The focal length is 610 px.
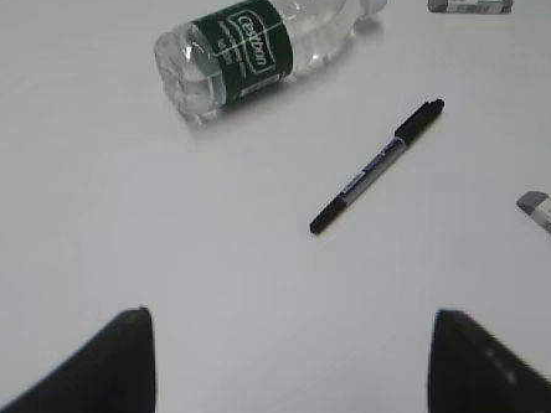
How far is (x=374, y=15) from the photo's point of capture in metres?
0.484

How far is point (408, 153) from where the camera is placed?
0.418m

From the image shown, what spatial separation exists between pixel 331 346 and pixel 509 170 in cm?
17.6

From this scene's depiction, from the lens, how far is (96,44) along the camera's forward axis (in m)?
0.460

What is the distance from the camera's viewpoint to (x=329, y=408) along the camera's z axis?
13.04 inches

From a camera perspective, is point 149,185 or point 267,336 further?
point 149,185

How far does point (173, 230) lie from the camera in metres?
0.382

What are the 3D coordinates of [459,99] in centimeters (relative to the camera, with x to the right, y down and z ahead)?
(13.4, -7.8, 44.3)

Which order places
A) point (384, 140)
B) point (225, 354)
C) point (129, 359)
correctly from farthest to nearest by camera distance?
point (384, 140) → point (225, 354) → point (129, 359)

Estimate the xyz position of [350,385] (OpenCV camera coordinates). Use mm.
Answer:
(41, 98, 338)

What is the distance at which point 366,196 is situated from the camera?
39.9 centimetres

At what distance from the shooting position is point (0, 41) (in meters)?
0.457

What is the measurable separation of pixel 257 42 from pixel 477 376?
331mm

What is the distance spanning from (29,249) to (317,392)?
0.626 feet

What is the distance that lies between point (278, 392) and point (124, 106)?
8.85 inches

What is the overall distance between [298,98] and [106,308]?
0.645 ft

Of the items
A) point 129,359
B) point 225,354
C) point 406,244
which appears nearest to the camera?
point 129,359

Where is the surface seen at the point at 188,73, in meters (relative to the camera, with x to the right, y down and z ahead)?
(-0.056, -0.086, 0.392)

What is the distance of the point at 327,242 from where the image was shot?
0.381 metres

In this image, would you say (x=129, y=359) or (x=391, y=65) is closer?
(x=129, y=359)

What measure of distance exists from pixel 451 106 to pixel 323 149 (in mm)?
103

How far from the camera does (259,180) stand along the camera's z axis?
403 mm
